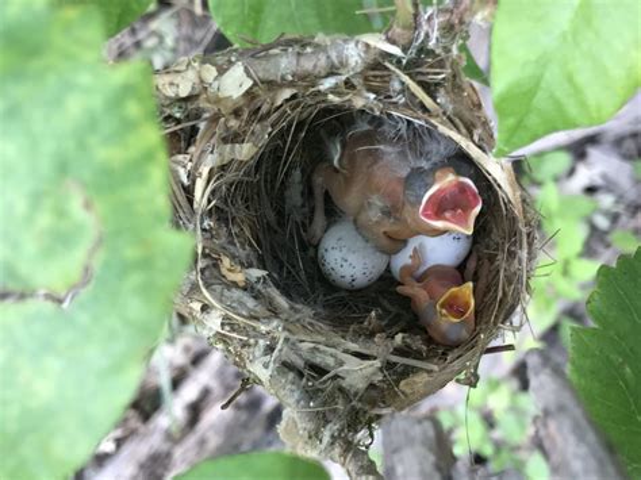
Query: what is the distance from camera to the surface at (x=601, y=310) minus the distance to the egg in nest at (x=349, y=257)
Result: -4.6 cm
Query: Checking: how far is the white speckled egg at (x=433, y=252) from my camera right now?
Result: 28.0 cm
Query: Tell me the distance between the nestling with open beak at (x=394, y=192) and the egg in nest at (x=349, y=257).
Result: 1.8 cm
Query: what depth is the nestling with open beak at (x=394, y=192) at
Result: 27.8 cm
